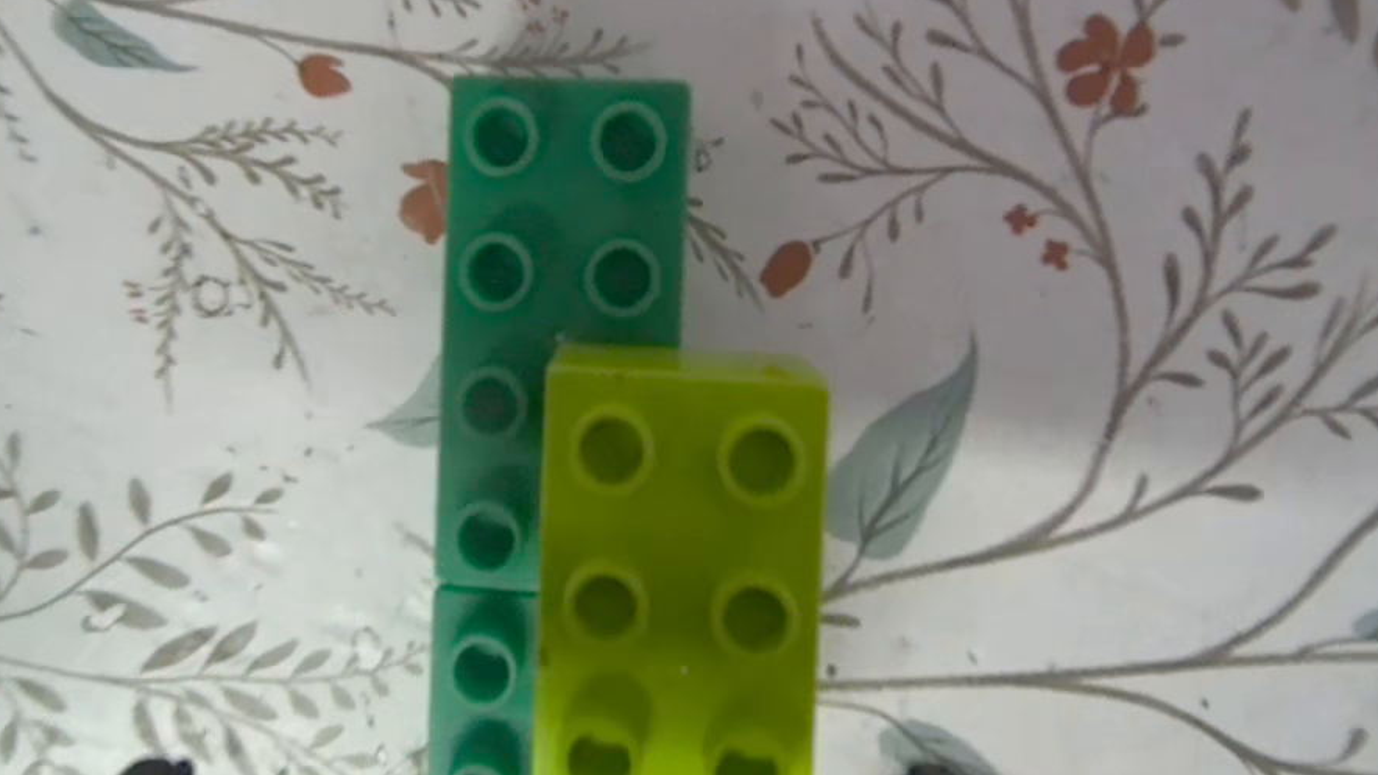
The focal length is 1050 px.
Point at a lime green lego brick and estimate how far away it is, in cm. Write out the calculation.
Position in the image: (683, 445)
Endpoints: (539, 657), (815, 668)
Size in the image = sqrt((815 - 539)**2 + (668 - 657)**2) = 276 px
Physical size ~ 3.1 cm
Distance from the camera = focal length * physical size / size in the image = 1050 * 3.1 / 276 = 11.8 cm
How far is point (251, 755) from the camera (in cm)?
16.5
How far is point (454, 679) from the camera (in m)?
0.136
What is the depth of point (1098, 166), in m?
0.148
